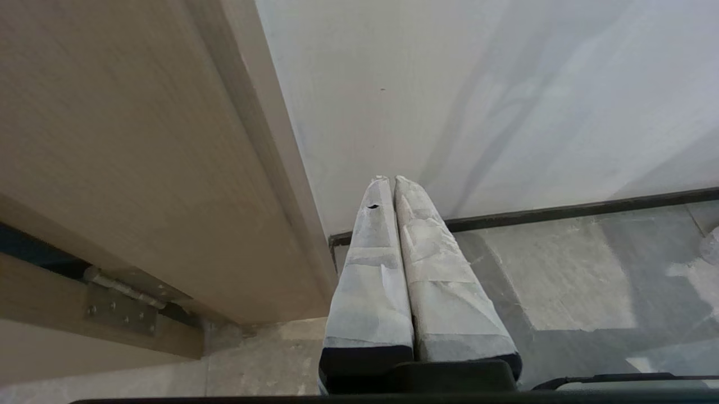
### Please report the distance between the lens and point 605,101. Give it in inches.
19.6in.

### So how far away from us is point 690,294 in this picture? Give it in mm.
738mm.

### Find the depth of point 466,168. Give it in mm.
609mm.

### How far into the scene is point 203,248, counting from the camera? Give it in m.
0.387m.

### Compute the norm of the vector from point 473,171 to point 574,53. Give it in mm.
242mm.

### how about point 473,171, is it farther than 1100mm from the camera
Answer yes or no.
No.

